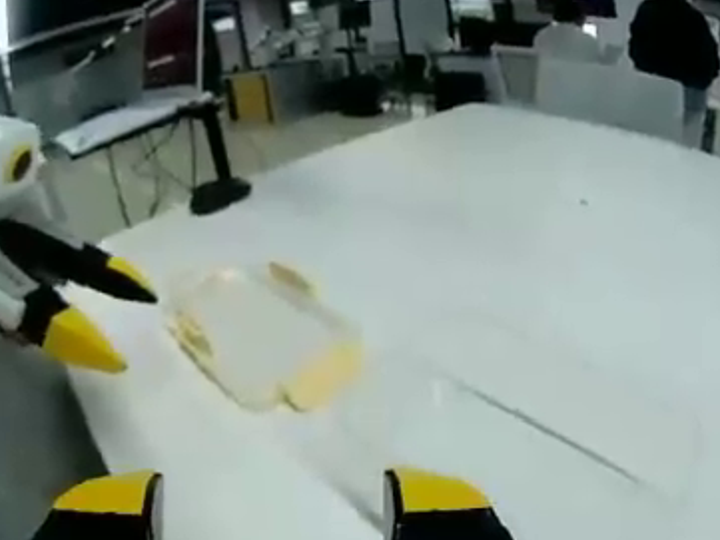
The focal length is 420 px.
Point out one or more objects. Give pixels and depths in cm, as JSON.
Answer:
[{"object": "container", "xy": [262, 339], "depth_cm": 32.9}]

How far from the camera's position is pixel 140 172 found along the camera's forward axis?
36.50 inches

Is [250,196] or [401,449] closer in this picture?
[401,449]

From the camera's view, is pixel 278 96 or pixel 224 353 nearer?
pixel 224 353

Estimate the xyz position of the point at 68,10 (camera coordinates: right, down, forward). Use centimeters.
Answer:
(-346.1, -340.3, 366.1)

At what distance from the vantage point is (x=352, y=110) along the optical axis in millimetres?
4920

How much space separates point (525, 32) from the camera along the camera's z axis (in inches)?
164.20

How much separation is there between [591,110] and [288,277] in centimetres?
106.0

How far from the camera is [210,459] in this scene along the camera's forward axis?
0.755 ft

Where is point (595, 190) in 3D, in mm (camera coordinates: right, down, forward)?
(360, -116, 559)

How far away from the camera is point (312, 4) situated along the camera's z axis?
475.5 centimetres

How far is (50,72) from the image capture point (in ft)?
12.685

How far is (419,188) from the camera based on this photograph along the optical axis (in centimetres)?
59.4

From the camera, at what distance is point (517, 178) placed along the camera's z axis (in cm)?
60.8

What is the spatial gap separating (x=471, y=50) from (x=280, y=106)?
2.406 meters

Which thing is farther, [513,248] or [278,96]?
[278,96]

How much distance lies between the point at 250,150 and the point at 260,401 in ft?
12.829

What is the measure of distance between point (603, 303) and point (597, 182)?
1.105 feet
